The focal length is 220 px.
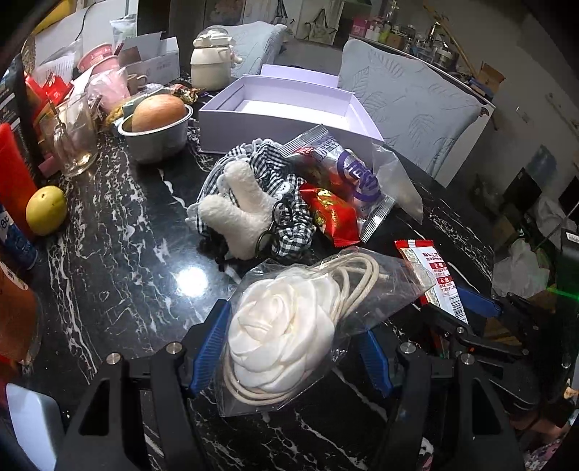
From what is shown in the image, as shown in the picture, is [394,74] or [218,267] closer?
[218,267]

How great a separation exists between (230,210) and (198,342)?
0.079 m

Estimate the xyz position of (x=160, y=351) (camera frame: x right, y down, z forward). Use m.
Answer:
(-0.050, 0.041, 0.069)

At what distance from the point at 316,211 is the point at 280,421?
15.7 cm

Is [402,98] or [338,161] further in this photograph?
[402,98]

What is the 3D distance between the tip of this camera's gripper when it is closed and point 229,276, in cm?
5.6

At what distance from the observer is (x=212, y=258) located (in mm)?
168

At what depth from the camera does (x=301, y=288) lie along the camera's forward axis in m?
0.095

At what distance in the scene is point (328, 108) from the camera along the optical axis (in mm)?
378

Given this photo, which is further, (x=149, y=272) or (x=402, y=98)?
(x=402, y=98)

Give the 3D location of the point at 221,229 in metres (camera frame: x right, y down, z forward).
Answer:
(-0.041, -0.010, 0.129)

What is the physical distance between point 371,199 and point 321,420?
7.11 inches

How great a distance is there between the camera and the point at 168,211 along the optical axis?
0.188 meters

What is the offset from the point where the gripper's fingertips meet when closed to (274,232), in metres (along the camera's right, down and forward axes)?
(-0.010, -0.044, 0.026)

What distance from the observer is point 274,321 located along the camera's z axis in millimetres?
89

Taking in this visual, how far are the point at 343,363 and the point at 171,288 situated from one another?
0.445 feet

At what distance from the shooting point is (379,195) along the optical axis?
0.625 ft

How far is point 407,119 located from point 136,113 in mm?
619

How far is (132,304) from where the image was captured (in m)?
0.133

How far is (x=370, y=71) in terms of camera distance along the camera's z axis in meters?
0.473

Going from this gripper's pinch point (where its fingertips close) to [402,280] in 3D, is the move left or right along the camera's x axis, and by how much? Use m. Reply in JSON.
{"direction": "right", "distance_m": 0.057}

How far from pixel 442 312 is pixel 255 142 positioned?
21.8 cm

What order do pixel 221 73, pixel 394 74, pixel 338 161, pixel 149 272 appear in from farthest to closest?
1. pixel 394 74
2. pixel 221 73
3. pixel 338 161
4. pixel 149 272

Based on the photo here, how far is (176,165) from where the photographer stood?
0.751 feet

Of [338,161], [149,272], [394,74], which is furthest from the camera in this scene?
[394,74]

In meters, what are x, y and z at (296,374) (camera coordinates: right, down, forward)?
(0.003, 0.054, 0.081)

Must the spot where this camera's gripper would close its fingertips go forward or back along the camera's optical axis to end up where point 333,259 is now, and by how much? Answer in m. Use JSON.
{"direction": "back", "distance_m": 0.021}
